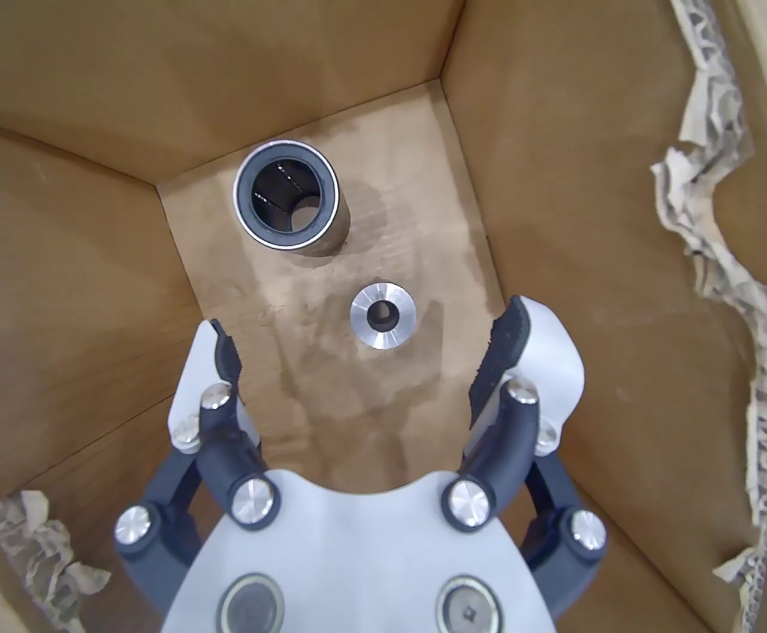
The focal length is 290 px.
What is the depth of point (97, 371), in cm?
12.3
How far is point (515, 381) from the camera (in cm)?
7.8
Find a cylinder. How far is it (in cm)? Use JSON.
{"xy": [328, 199], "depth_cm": 13.4}
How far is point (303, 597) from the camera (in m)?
0.05
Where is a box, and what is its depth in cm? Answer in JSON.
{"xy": [359, 60], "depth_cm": 15.0}
